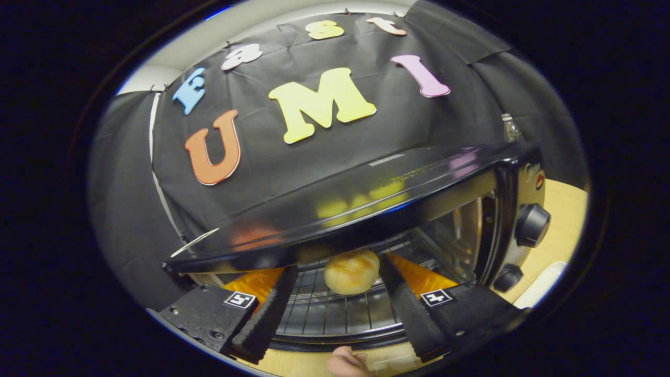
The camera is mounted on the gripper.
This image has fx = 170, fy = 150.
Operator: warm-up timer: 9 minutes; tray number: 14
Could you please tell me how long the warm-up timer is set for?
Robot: 9 minutes
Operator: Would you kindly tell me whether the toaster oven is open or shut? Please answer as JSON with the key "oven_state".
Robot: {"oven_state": "open"}
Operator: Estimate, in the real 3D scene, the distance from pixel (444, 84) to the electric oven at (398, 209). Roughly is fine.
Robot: around 838 mm
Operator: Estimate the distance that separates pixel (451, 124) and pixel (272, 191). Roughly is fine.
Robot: around 774 mm
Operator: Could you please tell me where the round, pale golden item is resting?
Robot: The round, pale golden item is on the wire rack of the oven.
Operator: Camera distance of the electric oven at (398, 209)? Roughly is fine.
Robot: around 71 mm
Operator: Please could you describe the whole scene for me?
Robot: A fisheye view shows a dark toaster oven with two control knobs visible on its side, and a round bread-like item between two gripper fingers that carry square markers. Behind it hangs a black cloth backdrop decorated with colourful letters spelling "Fast UMI".
